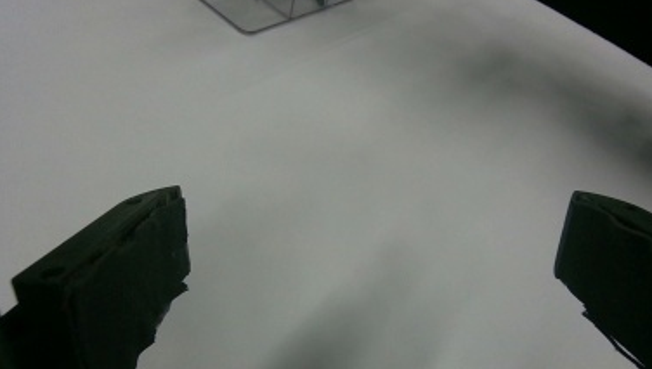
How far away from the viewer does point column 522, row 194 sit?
The distance between the lens and point column 522, row 194 is 23.4 centimetres.
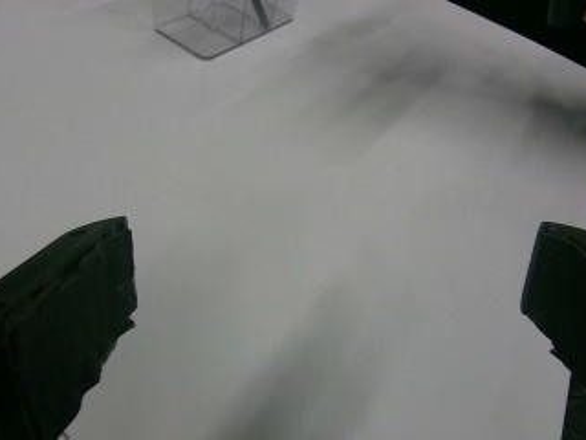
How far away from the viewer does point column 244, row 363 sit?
The distance between the lens and point column 244, row 363 is 17.5 centimetres.
